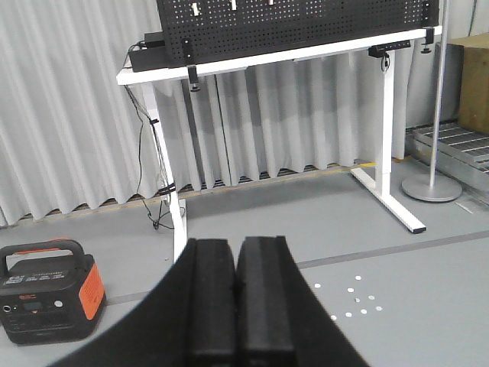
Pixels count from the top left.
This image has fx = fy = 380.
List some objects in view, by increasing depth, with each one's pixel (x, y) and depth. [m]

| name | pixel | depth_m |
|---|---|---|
| black and orange portable radio | [63, 298] | 1.237 |
| black desk privacy panel | [195, 31] | 1.271 |
| black box | [153, 56] | 1.313 |
| gray metal rack | [463, 154] | 1.871 |
| white desk | [380, 186] | 1.913 |
| round metal stand | [432, 187] | 1.926 |
| white corrugated curtain | [69, 134] | 2.026 |
| cardboard box | [474, 115] | 2.064 |

